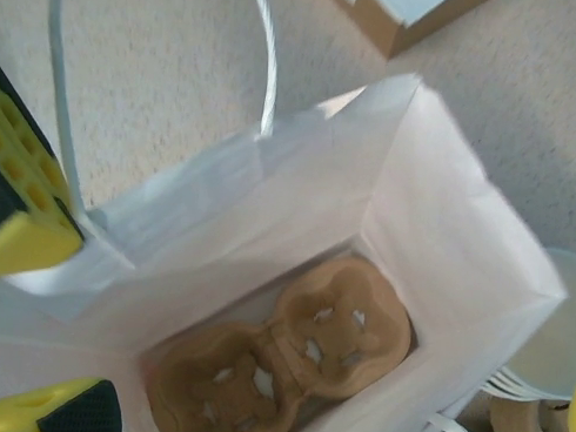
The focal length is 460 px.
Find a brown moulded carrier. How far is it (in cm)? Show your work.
Position in the image: (280, 371)
Edge pixels: (159, 430), (400, 302)
Span in the image = √((400 - 159)² + (430 - 302)²) = 273 px
Actual span ≈ 21.0 cm
Depth = focal length × actual span / span in the image = 460 × 21.0 / 273 = 35.4 cm
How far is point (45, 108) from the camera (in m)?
0.461
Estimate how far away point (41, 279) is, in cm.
17.4
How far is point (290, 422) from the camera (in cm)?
34.7
